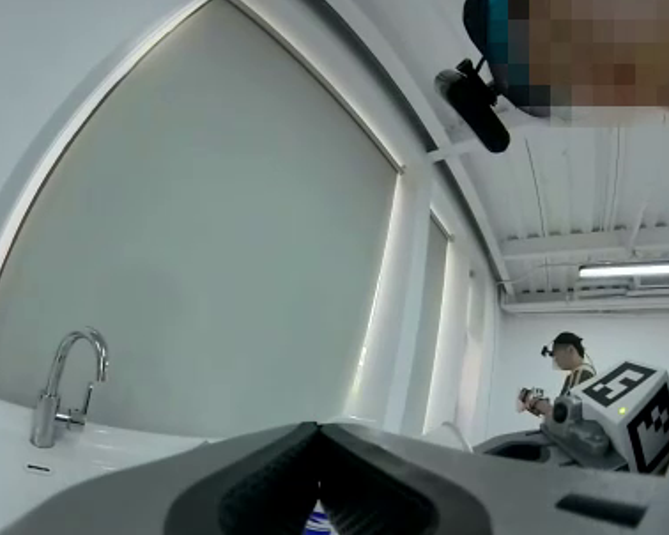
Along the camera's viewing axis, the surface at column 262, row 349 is 99 centimeters out.
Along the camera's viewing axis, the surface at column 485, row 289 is 319 centimeters out.
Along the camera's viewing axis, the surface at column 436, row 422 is 217 centimeters out.
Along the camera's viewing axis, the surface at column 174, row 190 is 78 centimeters out.
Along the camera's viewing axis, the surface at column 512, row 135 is 165 centimeters out.
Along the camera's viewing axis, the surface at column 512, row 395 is 326 centimeters out.
